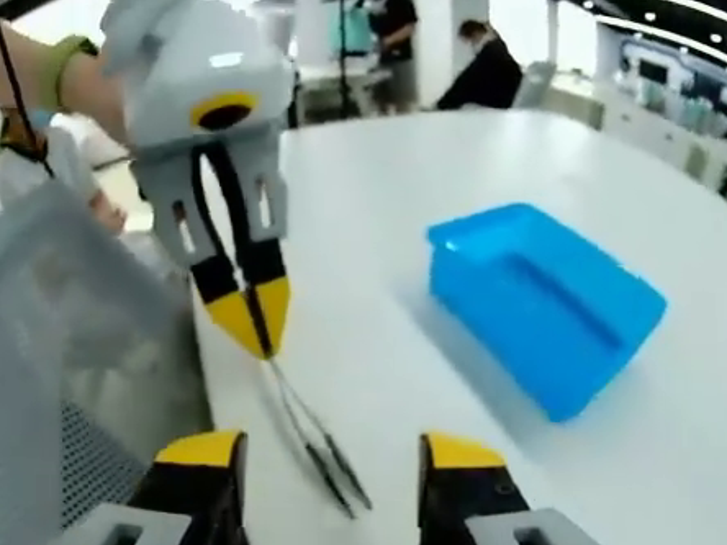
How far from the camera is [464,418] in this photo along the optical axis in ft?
0.622

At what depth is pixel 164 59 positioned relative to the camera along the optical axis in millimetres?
91

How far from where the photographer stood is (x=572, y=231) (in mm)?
253

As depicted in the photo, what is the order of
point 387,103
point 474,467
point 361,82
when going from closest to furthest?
point 474,467
point 361,82
point 387,103

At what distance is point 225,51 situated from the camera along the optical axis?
100mm

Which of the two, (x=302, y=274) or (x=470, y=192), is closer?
(x=302, y=274)

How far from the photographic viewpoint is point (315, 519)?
0.142 meters

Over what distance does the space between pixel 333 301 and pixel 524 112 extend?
1050 millimetres

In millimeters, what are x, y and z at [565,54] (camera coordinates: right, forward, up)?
(3111, 3753, 3166)

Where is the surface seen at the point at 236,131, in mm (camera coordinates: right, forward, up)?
(-61, 152, 69)

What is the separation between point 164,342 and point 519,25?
5208 millimetres

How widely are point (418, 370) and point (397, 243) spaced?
153 mm

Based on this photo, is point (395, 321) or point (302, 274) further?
point (302, 274)

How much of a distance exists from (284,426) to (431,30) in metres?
4.211

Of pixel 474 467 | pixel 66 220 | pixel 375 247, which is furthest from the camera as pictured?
pixel 375 247

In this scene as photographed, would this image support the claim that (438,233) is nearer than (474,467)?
No

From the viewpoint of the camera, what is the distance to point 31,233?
0.457 ft

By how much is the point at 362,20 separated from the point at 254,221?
1.898 m

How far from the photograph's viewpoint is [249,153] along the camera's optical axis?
0.168 m

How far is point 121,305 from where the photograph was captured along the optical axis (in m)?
0.206

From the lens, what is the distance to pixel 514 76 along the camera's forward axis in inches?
61.77

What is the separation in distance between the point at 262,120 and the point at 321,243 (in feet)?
0.678

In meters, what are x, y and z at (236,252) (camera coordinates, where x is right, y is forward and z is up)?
(-0.071, 0.185, 0.011)
